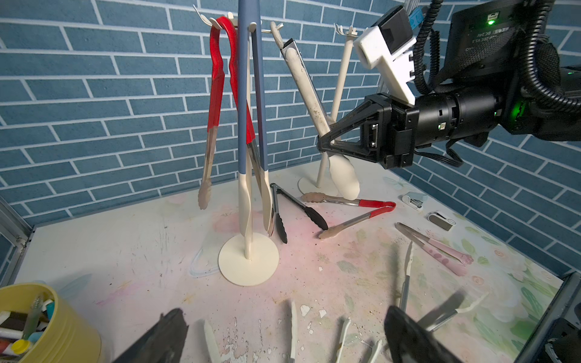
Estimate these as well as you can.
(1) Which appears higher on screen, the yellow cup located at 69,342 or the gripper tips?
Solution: the gripper tips
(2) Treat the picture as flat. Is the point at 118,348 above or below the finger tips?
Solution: below
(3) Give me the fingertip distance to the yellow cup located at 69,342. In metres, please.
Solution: 0.317 m
